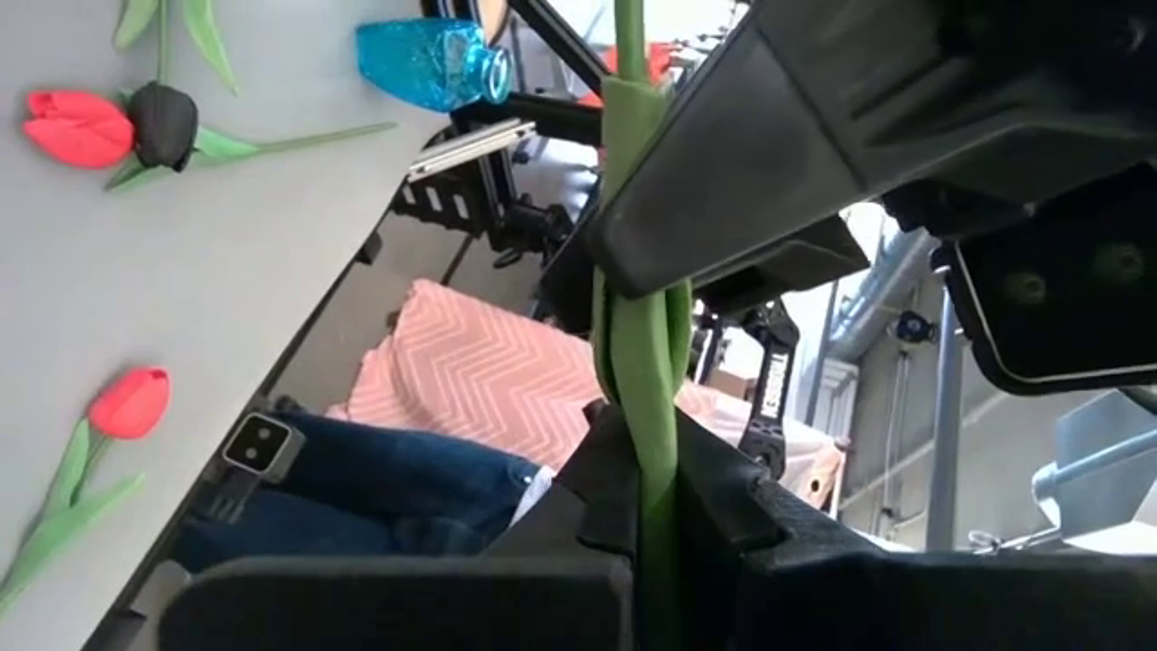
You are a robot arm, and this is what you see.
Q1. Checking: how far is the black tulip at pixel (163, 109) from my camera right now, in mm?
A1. 321 millimeters

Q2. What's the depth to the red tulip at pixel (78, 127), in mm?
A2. 293 millimeters

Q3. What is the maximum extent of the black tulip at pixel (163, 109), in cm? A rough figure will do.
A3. 4 centimeters

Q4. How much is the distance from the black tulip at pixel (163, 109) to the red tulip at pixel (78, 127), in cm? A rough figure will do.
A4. 4 centimeters

